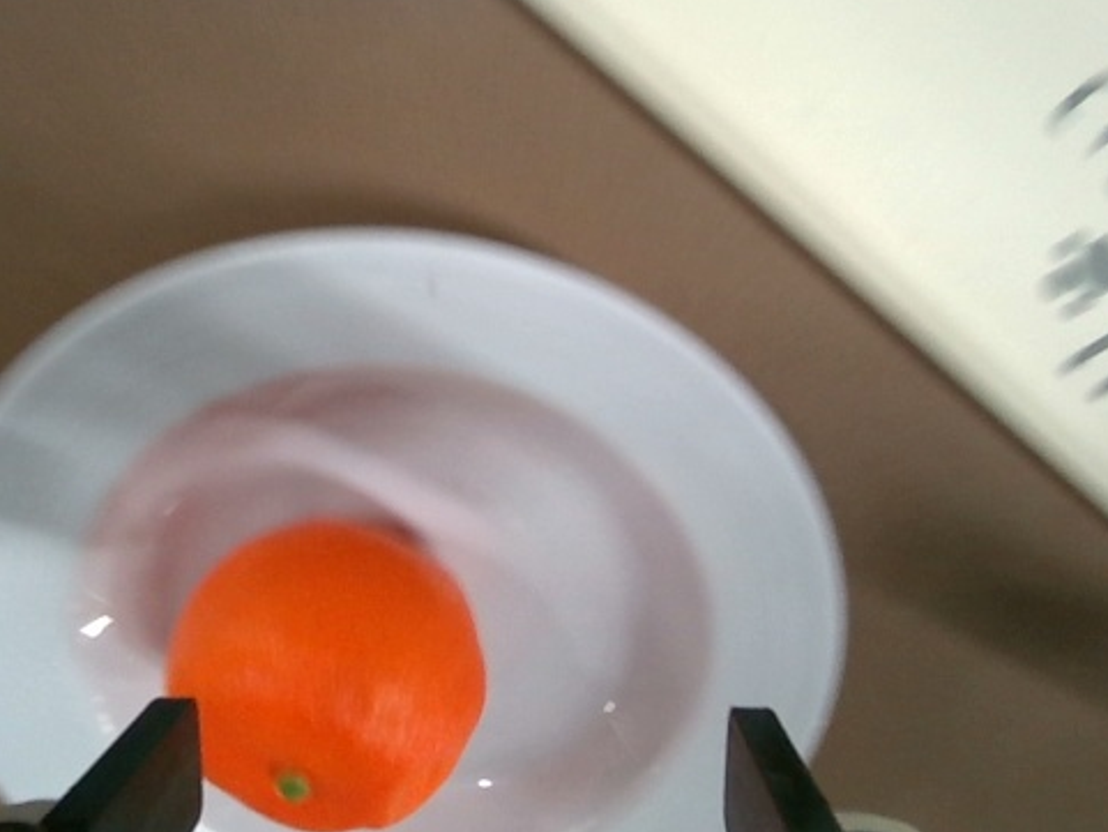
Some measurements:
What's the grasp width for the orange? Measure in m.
0.070 m
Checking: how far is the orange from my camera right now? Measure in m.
0.183 m
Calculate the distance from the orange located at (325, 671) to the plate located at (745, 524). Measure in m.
0.100 m
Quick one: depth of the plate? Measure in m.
0.210 m
